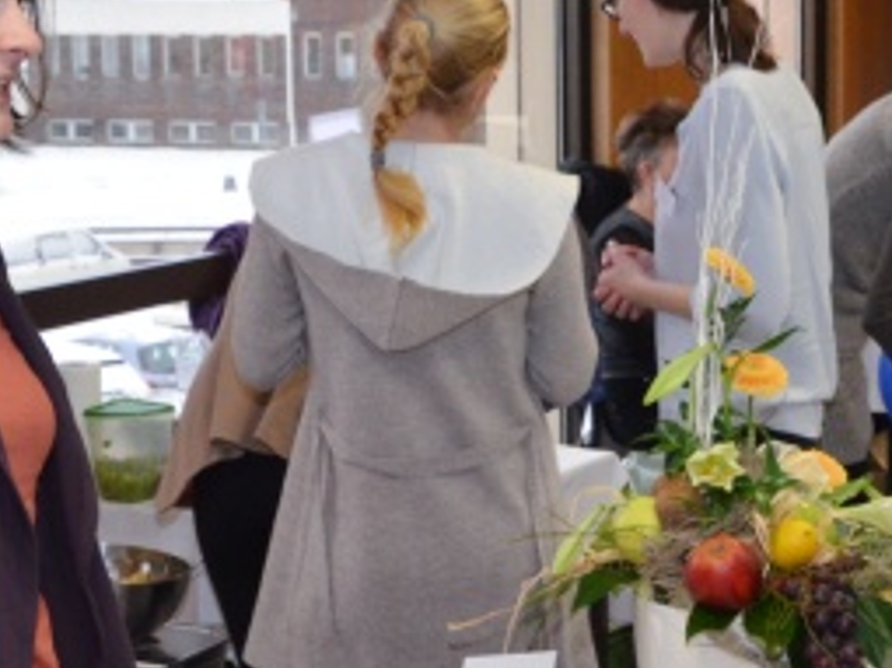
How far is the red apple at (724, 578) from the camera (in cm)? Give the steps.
Edge pixels: (724, 531), (724, 613)
True span ≈ 7.7 cm
Span in pixels = 613 − 531 = 82 px
Focal length ≈ 2430 px
Depth = focal length × true span / span in pixels = 2430 × 7.7 / 82 = 228.2 cm
